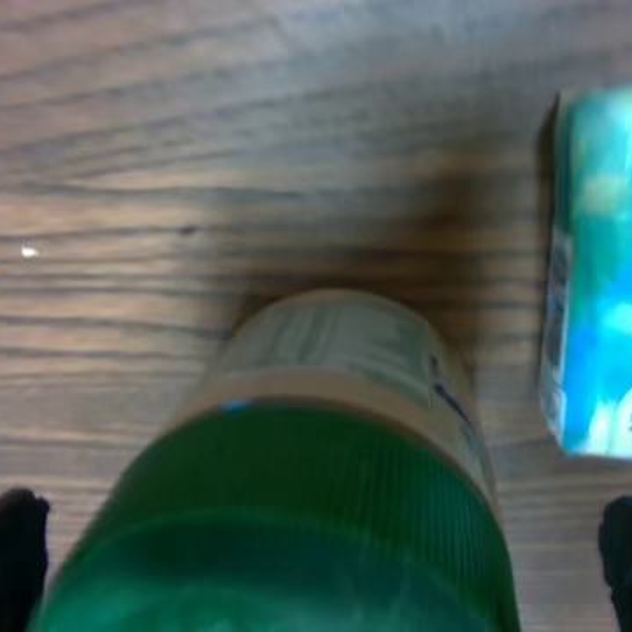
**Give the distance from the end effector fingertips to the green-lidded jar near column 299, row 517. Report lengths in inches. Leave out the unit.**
1.3

